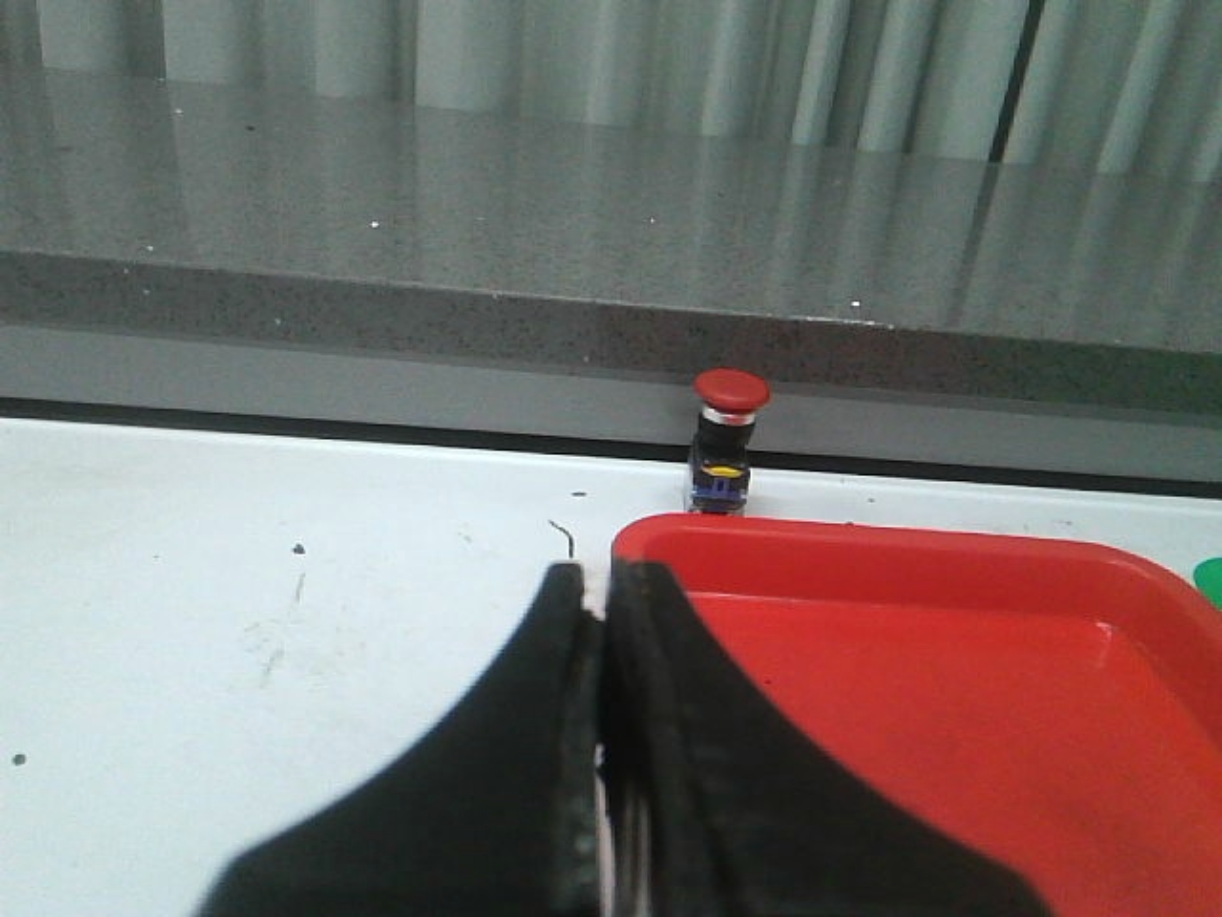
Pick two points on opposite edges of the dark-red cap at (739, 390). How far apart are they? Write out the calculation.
Real size ≈ 3.6 cm
Edge pixels: (697, 390), (768, 390)
Apparent size = 768 − 697 = 71 px
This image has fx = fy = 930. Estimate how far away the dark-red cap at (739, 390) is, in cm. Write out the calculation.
Distance = focal length × real size ÷ apparent size = 930 × 3.6 ÷ 71 = 47.2 cm
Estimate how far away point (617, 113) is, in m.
1.131
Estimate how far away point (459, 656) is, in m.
0.388
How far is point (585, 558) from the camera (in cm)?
46.1
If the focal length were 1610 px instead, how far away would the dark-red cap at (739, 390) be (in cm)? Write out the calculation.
Distance = focal length × real size ÷ apparent size = 1610 × 3.6 ÷ 71 = 81.6 cm
